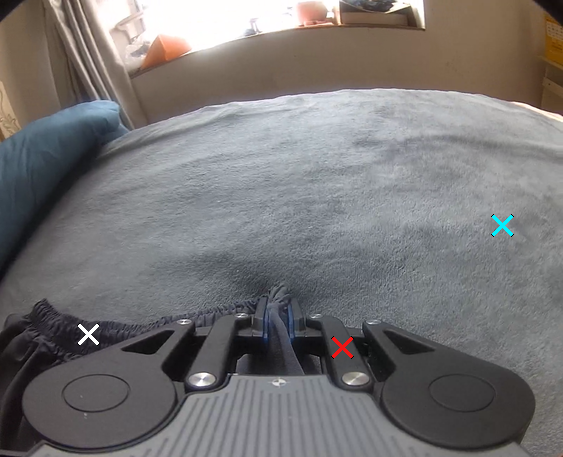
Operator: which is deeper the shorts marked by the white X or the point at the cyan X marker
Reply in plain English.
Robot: The point at the cyan X marker, it's more distant.
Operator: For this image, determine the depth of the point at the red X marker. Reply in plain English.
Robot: I'd estimate 72 mm.
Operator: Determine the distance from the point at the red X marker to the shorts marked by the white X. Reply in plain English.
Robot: About 160 mm.
